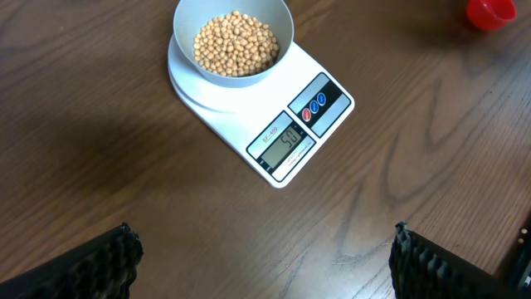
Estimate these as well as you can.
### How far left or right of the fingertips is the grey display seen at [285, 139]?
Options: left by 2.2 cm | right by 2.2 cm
right by 2.2 cm

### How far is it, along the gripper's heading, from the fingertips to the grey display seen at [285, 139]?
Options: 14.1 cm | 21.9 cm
21.9 cm

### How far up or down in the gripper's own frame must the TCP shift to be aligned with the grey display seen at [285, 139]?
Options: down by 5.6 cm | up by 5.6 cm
down by 5.6 cm

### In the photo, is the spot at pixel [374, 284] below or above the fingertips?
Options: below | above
below

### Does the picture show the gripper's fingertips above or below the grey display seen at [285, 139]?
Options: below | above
below

